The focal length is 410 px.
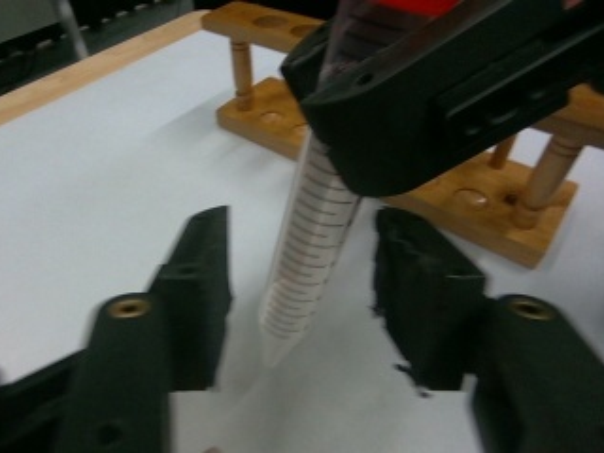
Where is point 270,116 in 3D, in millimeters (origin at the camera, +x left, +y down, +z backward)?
(24, -84, -309)

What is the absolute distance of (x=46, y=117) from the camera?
0.337 metres

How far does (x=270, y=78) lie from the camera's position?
34.5 cm

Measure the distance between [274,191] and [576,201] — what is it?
0.622ft

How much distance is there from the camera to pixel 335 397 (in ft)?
0.601

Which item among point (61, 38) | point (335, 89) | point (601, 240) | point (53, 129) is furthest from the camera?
point (61, 38)

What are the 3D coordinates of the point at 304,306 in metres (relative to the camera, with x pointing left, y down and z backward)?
(-0.001, 0.024, -0.121)

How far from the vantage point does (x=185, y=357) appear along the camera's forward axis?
7.6cm

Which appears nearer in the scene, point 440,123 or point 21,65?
point 440,123

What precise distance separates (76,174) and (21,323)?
0.402 ft

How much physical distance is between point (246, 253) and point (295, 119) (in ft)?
0.392

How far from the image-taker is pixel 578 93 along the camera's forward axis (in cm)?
19.2

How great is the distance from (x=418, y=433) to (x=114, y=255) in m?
0.185

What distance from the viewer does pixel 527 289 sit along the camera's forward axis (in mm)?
224

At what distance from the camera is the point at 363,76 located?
67 mm

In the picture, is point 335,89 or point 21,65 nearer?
point 335,89

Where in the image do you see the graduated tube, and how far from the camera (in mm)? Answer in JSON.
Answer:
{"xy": [306, 255], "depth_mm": 103}

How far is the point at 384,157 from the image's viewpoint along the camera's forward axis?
0.071 metres
